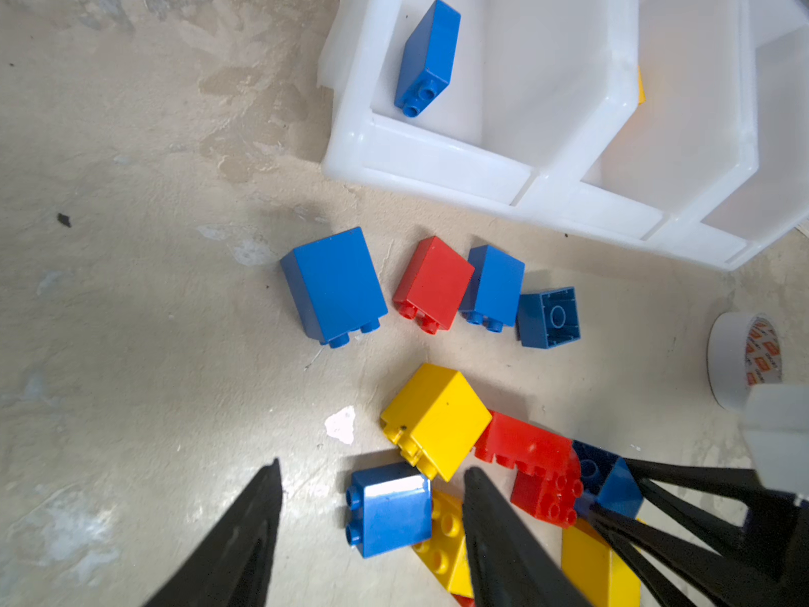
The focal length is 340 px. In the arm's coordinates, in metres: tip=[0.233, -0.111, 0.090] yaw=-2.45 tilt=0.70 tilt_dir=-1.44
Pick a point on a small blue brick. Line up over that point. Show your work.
Small blue brick: pixel (388, 494)
Spot straight below the gripper: (303, 423)
Gap right in the picture ≈ 0.039 m
Gap up in the picture ≈ -0.033 m
Picture right, in the arm's axes = (cos(yaw), sin(yaw)) = (cos(-2.45), sin(-2.45)) = (-0.770, -0.638)
Picture up, in the arm's axes = (-sin(yaw), cos(yaw)) = (0.638, -0.770)
Move = gap right × picture right + gap up × picture up = 0.039 × (-0.770, -0.638) + (-0.033) × (0.638, -0.770) = (-0.051, 0.001) m
Target = tip + move = (0.233, -0.111) + (-0.051, 0.001) = (0.182, -0.110) m
Distance to move = √((-0.051)² + 0.001²) = 0.051 m
Lined up already (within 0.02 m)? 0.051 ≥ 0.02, so no
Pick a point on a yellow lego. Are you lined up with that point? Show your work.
Yellow lego: pixel (436, 420)
Spot straight below the gripper: (303, 423)
Gap right in the picture ≈ 0.055 m
Gap up in the picture ≈ 0.002 m
Picture right, in the arm's axes = (cos(yaw), sin(yaw)) = (cos(-2.45), sin(-2.45)) = (-0.770, -0.638)
Picture up, in the arm's axes = (-sin(yaw), cos(yaw)) = (0.638, -0.770)
Move = gap right × picture right + gap up × picture up = 0.055 × (-0.770, -0.638) + 0.002 × (0.638, -0.770) = (-0.041, -0.037) m
Target = tip + move = (0.233, -0.111) + (-0.041, -0.037) = (0.192, -0.148) m
Distance to move = √((-0.041)² + (-0.037)²) = 0.055 m
Lined up (within 0.02 m)? 0.055 ≥ 0.02, so no
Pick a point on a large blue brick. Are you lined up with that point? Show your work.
Large blue brick: pixel (331, 274)
Spot straight below the gripper: (303, 423)
Gap right in the picture ≈ 0.002 m
Gap up in the picture ≈ 0.063 m
Picture right, in the arm's axes = (cos(yaw), sin(yaw)) = (cos(-2.45), sin(-2.45)) = (-0.770, -0.638)
Picture up, in the arm's axes = (-sin(yaw), cos(yaw)) = (0.638, -0.770)
Move = gap right × picture right + gap up × picture up = 0.002 × (-0.770, -0.638) + 0.063 × (0.638, -0.770) = (0.039, -0.050) m
Target = tip + move = (0.233, -0.111) + (0.039, -0.050) = (0.272, -0.161) m
Distance to move = √(0.039² + (-0.050)²) = 0.063 m
Lined up (within 0.02 m)? 0.063 ≥ 0.02, so no
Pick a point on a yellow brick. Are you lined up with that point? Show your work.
Yellow brick: pixel (597, 572)
Spot straight below the gripper: (303, 423)
Gap right in the picture ≈ 0.180 m
Gap up in the picture ≈ -0.097 m
Picture right, in the arm's axes = (cos(yaw), sin(yaw)) = (cos(-2.45), sin(-2.45)) = (-0.770, -0.638)
Picture up, in the arm's axes = (-sin(yaw), cos(yaw)) = (0.638, -0.770)
Move = gap right × picture right + gap up × picture up = 0.180 × (-0.770, -0.638) + (-0.097) × (0.638, -0.770) = (-0.200, -0.040) m
Target = tip + move = (0.233, -0.111) + (-0.200, -0.040) = (0.033, -0.151) m
Distance to move = √((-0.200)² + (-0.040)²) = 0.204 m
Lined up (within 0.02 m)? 0.204 ≥ 0.02, so no
